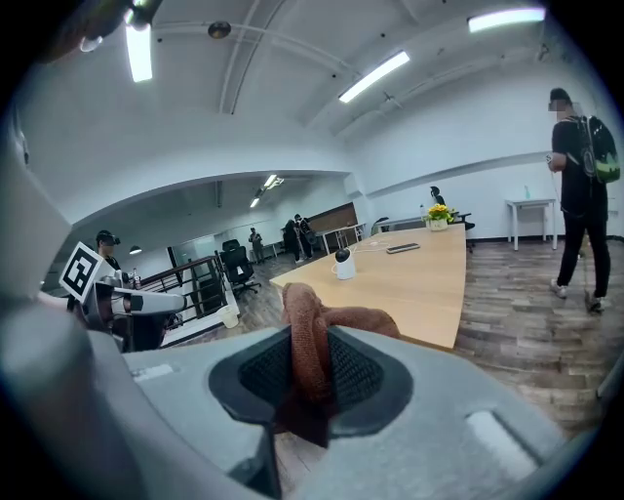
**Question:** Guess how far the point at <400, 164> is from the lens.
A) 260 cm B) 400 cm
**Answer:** A)

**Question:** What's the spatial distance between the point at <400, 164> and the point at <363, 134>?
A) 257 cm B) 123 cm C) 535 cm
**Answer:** B)

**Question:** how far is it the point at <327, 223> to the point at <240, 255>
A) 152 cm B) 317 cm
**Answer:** B)

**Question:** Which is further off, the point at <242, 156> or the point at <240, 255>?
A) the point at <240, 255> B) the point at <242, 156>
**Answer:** A)

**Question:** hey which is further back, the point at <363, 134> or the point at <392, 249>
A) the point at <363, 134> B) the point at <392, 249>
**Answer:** A)

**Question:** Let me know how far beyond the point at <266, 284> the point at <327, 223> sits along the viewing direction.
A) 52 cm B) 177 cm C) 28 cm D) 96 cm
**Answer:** B)

